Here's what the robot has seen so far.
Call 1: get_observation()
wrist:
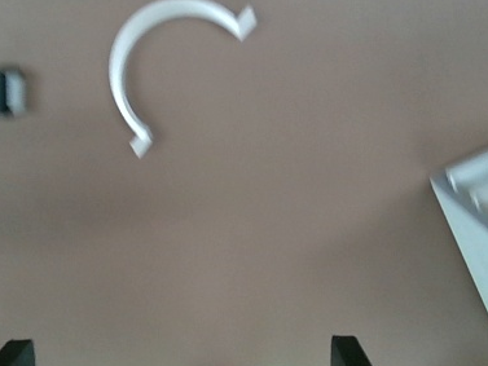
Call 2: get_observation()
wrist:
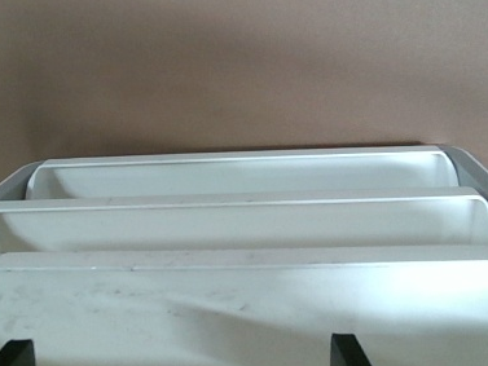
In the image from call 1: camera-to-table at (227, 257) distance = 62.7 cm
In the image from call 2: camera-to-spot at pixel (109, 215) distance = 25.3 cm
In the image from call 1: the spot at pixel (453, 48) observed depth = 55.2 cm
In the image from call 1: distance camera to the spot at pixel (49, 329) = 65.1 cm
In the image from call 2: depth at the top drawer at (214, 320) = 19.1 cm
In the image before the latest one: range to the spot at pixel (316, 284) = 64.8 cm
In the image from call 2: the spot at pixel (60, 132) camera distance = 32.7 cm
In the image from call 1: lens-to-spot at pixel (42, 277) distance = 62.4 cm
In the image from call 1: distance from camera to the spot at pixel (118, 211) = 59.8 cm
